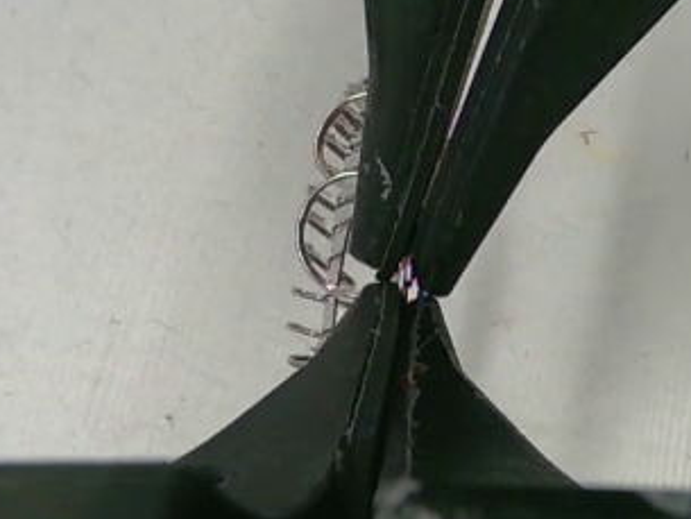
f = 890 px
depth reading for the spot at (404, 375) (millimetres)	105
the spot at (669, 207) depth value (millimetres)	418
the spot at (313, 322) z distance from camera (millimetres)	442
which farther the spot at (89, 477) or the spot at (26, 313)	spot at (26, 313)
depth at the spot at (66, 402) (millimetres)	460
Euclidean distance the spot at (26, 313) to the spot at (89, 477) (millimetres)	463
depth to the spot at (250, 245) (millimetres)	455
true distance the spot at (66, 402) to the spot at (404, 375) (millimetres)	387
